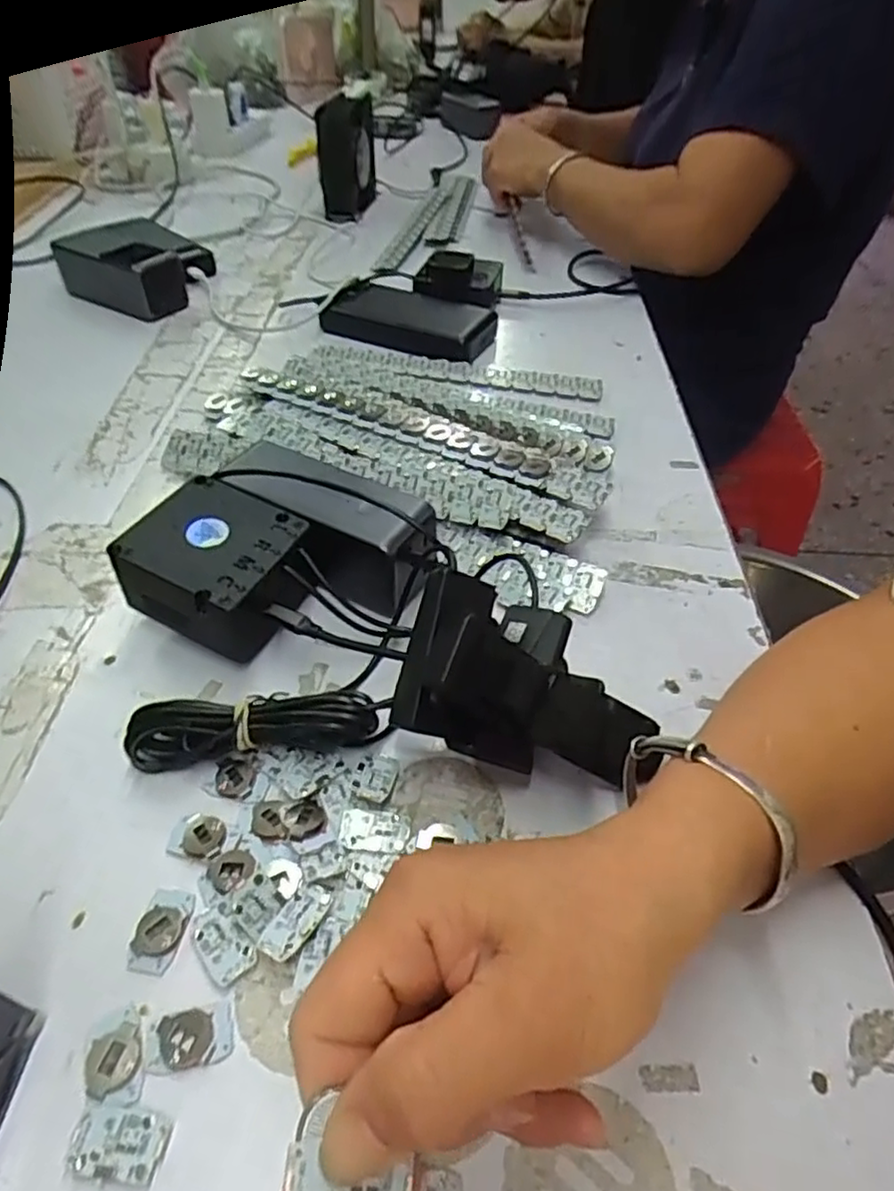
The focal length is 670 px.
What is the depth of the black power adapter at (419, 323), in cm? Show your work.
Edge pixels: (323, 307), (493, 344)
True size ≈ 16.2 cm
Size in pixels = √((493 − 323)² + (344 − 307)²) = 174 px
Distance = focal length × true size / size in pixels = 670 × 16.2 / 174 = 62.4 cm
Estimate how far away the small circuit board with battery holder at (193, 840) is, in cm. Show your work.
Edge pixels: (170, 837), (226, 837)
True size ≈ 2.4 cm
Size in pixels = 226 − 170 = 56 px
Distance = focal length × true size / size in pixels = 670 × 2.4 / 56 = 28.7 cm
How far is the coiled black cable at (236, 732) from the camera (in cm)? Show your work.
Edge pixels: (123, 743), (377, 708)
True size ≈ 11.9 cm
Size in pixels = √((377 − 123)² + (743 − 708)²) = 256 px
Distance = focal length × true size / size in pixels = 670 × 11.9 / 256 = 31.1 cm
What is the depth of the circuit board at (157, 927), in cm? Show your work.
Edge pixels: (177, 890), (141, 974)
True size ≈ 3.6 cm
Size in pixels = √((177 − 141)² + (974 − 890)²) = 91 px
Distance = focal length × true size / size in pixels = 670 × 3.6 / 91 = 26.5 cm
